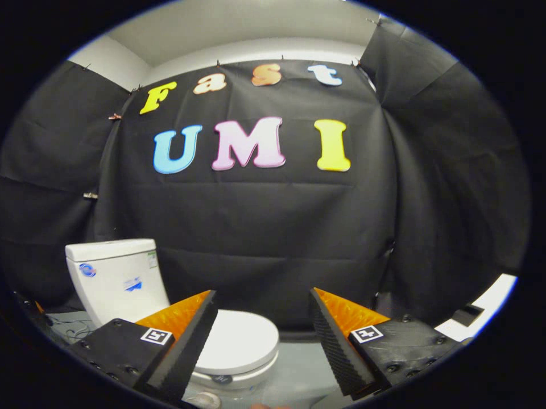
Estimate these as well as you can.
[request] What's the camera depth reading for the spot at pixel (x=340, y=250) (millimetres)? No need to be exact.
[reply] 786 mm
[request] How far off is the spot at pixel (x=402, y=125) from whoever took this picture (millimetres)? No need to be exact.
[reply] 712 mm
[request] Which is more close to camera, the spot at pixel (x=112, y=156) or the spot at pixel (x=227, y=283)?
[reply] The spot at pixel (x=227, y=283)
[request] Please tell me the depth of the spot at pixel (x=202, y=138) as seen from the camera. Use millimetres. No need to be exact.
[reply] 955 mm
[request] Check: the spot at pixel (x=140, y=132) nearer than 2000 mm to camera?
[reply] Yep
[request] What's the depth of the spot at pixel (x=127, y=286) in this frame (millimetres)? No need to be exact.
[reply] 400 mm
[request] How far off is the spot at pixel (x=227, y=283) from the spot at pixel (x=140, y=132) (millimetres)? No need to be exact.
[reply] 1301 mm
